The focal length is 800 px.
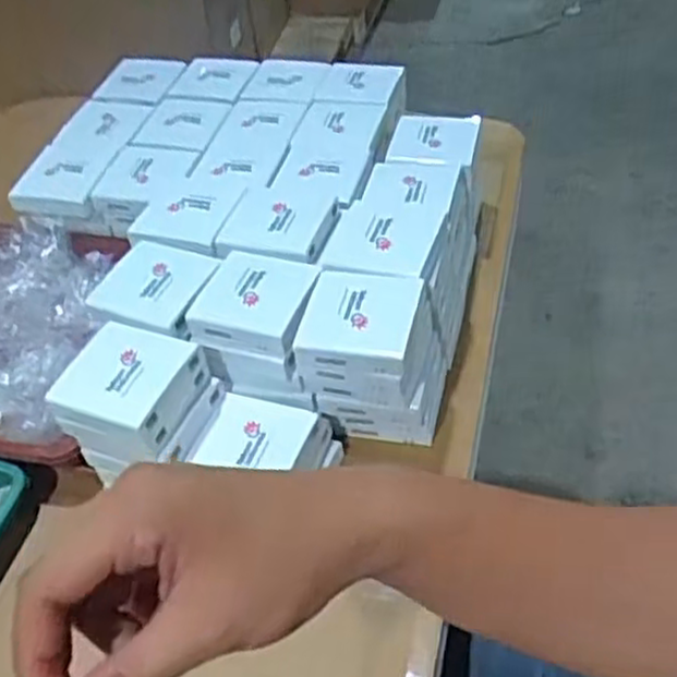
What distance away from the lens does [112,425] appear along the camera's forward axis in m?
0.579

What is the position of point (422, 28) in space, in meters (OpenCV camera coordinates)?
(0.291, -1.068, 2.757)

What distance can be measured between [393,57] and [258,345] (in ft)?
7.790

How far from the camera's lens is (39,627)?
11.02 inches

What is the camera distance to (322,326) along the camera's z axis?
0.606 meters

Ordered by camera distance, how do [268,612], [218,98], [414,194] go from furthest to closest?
[218,98]
[414,194]
[268,612]

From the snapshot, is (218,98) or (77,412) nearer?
(77,412)

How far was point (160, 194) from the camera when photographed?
29.18 inches

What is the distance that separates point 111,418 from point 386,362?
0.200 meters

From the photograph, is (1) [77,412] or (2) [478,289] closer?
(1) [77,412]

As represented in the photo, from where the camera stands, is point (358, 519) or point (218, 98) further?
point (218, 98)

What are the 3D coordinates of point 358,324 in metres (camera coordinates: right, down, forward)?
(0.015, -0.011, 0.603)

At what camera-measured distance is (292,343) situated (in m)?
0.613

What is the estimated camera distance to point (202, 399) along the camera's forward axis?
63.1 centimetres

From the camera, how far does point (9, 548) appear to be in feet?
2.068

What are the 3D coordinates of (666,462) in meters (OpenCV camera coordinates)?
(0.619, 0.234, 1.498)

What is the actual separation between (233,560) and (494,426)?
4.118 ft

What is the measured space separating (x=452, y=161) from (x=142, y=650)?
588mm

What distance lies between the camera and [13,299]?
0.791m

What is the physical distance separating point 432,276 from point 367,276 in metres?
0.067

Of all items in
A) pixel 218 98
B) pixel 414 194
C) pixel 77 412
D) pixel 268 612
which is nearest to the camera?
pixel 268 612

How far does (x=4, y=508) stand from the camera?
2.106ft

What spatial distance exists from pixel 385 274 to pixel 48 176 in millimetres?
378
